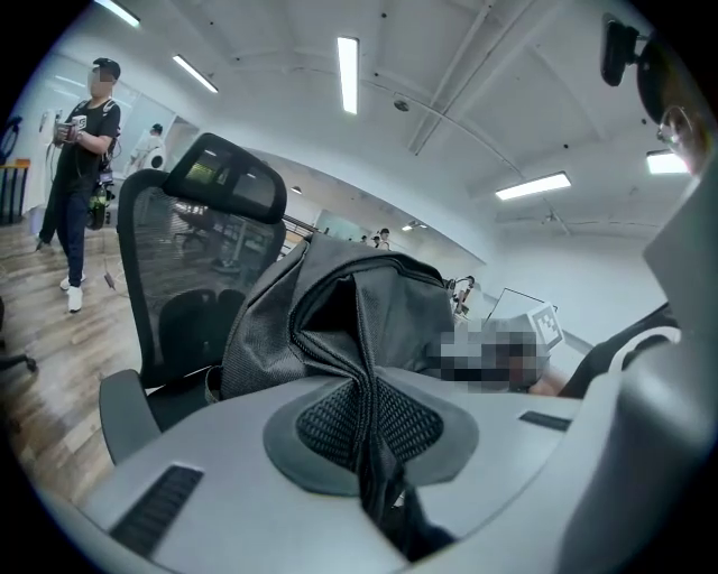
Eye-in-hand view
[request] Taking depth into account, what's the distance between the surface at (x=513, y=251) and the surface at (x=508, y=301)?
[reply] 115 cm
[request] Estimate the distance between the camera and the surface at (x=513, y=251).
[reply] 284 cm
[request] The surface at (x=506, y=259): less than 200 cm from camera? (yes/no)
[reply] no
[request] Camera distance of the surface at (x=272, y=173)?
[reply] 44 cm
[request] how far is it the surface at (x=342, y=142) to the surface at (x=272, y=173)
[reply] 357 cm
